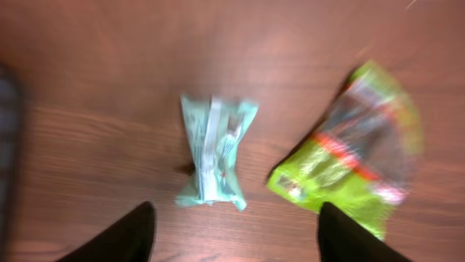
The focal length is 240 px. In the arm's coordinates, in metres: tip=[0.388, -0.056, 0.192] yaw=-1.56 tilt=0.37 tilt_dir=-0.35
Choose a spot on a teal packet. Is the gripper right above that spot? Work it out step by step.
Teal packet: pixel (214, 148)
Spot straight below the gripper: (212, 146)
Gap right in the image ≈ 0.002 m
Gap up in the image ≈ -0.003 m
Image right, in the arm's axes = (cos(yaw), sin(yaw)) = (cos(-1.56), sin(-1.56)) = (0.011, -1.000)
Image up, in the arm's axes = (-sin(yaw), cos(yaw)) = (1.000, 0.011)
Move = gap right · image right + gap up · image up = 0.002 · (0.011, -1.000) + (-0.003) · (1.000, 0.011) = (-0.003, -0.002) m
New position = tip + move = (0.388, -0.056) + (-0.003, -0.002) = (0.385, -0.058) m
Length of the move = √((-0.003)² + (-0.002)²) = 0.004 m
Lined up (within 0.02 m)? 0.004 < 0.02, so yes
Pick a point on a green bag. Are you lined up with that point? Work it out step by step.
Green bag: pixel (349, 152)
Spot straight below the gripper: (212, 146)
Gap right in the image ≈ 0.159 m
Gap up in the image ≈ -0.010 m
Image right, in the arm's axes = (cos(yaw), sin(yaw)) = (cos(-1.56), sin(-1.56)) = (0.011, -1.000)
Image up, in the arm's axes = (-sin(yaw), cos(yaw)) = (1.000, 0.011)
Move = gap right · image right + gap up · image up = 0.159 · (0.011, -1.000) + (-0.010) · (1.000, 0.011) = (-0.008, -0.159) m
New position = tip + move = (0.388, -0.056) + (-0.008, -0.159) = (0.380, -0.215) m
Length of the move = √((-0.008)² + (-0.159)²) = 0.159 m
Lined up (within 0.02 m)? 0.159 ≥ 0.02, so no
